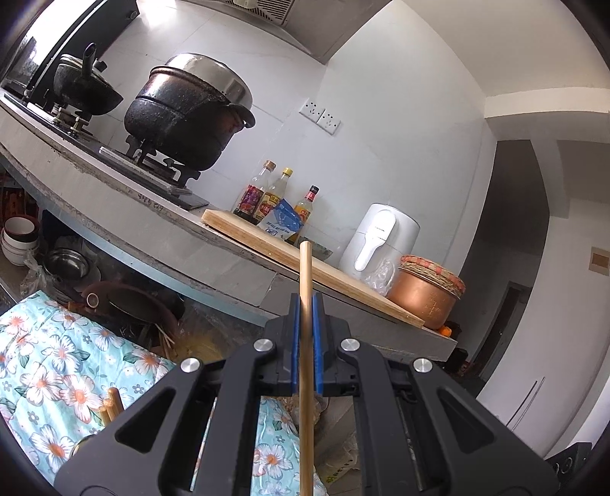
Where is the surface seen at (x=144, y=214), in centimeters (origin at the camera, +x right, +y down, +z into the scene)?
(-20.6, -3.5, 24.4)

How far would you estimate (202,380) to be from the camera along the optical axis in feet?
0.198

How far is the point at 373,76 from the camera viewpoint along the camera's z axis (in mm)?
920

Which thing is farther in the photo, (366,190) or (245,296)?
(366,190)

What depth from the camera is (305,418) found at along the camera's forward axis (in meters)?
0.094

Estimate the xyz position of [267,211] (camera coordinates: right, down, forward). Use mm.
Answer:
(-134, -107, 792)

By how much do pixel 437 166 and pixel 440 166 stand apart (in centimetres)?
3.5

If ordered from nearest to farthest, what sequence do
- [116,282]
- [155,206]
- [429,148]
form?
[155,206], [116,282], [429,148]

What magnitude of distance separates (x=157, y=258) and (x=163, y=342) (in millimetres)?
311

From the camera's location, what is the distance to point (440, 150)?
1.142 metres

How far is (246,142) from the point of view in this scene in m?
0.797

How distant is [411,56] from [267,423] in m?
1.733

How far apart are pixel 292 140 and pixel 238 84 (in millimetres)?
463

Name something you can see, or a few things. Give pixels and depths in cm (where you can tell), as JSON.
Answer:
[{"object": "wooden chopstick", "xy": [306, 343], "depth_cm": 10.2}, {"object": "grey counter", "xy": [152, 229], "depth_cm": 25.1}, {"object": "white appliance", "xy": [377, 236], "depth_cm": 74.2}, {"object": "black pot", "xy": [183, 118], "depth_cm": 35.3}, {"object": "copper pot", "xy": [427, 293], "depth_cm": 52.2}, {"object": "kettle", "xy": [84, 87]}]

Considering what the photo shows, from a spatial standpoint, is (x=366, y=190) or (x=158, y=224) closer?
(x=158, y=224)

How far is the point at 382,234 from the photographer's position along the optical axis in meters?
0.736

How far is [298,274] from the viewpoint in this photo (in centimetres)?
33.2

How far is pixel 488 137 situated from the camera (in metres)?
1.352
